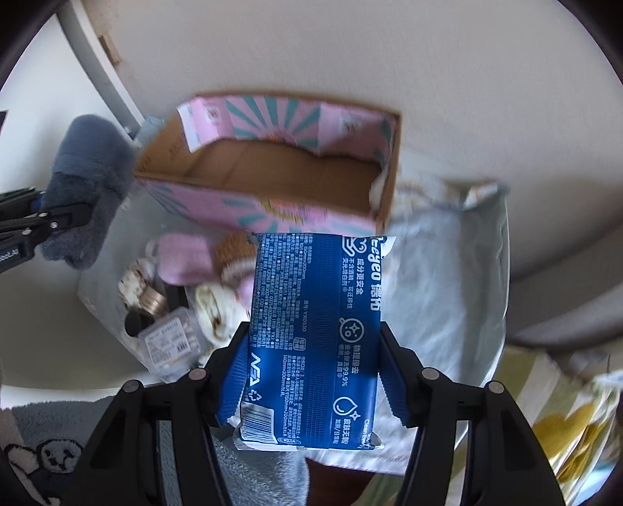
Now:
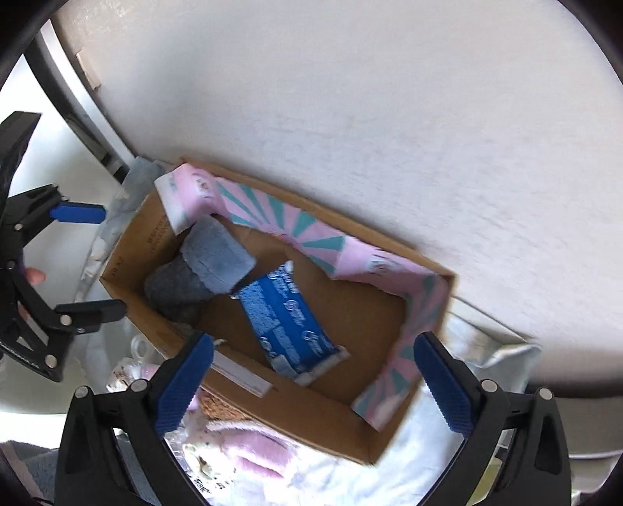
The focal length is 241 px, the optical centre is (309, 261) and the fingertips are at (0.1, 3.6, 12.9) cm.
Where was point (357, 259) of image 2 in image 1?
[332, 125]
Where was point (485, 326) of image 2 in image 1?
[453, 178]
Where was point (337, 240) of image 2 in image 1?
[315, 112]
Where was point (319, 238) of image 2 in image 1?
[303, 119]
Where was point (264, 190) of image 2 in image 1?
[262, 95]
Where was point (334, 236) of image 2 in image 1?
[313, 109]
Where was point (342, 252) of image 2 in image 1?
[320, 121]
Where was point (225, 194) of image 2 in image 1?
[231, 110]
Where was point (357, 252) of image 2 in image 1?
[330, 118]
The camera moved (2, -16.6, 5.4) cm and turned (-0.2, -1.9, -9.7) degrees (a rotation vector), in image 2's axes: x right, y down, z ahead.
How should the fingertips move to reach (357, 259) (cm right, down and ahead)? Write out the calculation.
Same point in image 1: (332, 125)
Lens distortion: too large to triangulate
Estimated depth ≈ 21.1 cm
Right of the camera = (x - centre x) × depth / focal length = (357 - 309) × 21.1 / 241 = 4.2 cm
Down from the camera = (y - centre y) × depth / focal length = (259 - 261) × 21.1 / 241 = -0.2 cm
From the fingertips = (right, down, depth) - fingertips = (4.2, -0.2, 21.1) - (0.1, 3.6, 12.9) = (4.1, -3.8, 8.2) cm
Is that point where the fingertips would close? no
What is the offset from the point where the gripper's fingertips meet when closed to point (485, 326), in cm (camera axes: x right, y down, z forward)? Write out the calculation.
Same point in image 1: (453, 178)
Lens distortion: too large to triangulate
Estimated depth ≈ 23.0 cm
Right of the camera ≈ 21.6 cm
Down from the camera ≈ 8.0 cm
From the fingertips = (right, down, depth) - fingertips = (21.6, 8.0, 23.0) - (0.1, 3.6, 12.9) = (21.5, 4.4, 10.1) cm
Is that point where the fingertips would close? no
